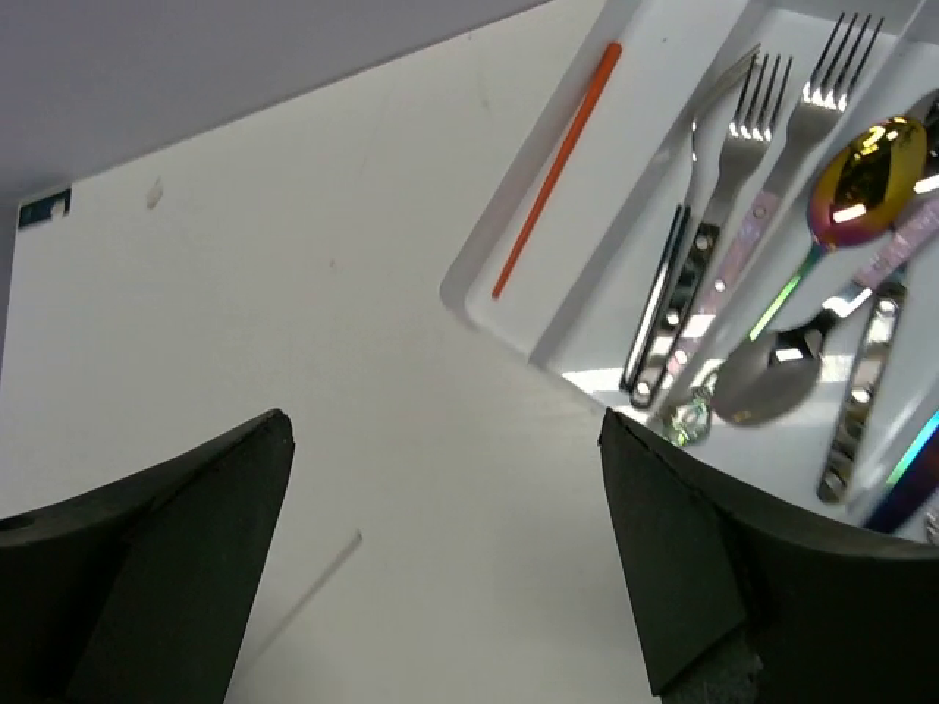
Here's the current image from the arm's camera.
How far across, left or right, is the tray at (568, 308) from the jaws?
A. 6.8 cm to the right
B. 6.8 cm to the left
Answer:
A
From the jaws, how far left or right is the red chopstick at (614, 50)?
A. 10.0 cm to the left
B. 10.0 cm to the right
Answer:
B
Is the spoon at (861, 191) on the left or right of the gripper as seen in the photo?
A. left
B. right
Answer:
B
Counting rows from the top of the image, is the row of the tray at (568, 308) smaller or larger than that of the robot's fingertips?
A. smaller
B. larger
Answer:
A
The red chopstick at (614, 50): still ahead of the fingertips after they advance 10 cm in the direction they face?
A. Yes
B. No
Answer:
A
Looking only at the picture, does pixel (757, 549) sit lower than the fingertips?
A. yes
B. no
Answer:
A
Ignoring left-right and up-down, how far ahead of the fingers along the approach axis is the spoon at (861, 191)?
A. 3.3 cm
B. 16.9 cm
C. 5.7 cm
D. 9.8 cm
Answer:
B
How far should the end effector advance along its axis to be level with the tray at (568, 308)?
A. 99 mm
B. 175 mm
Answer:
B
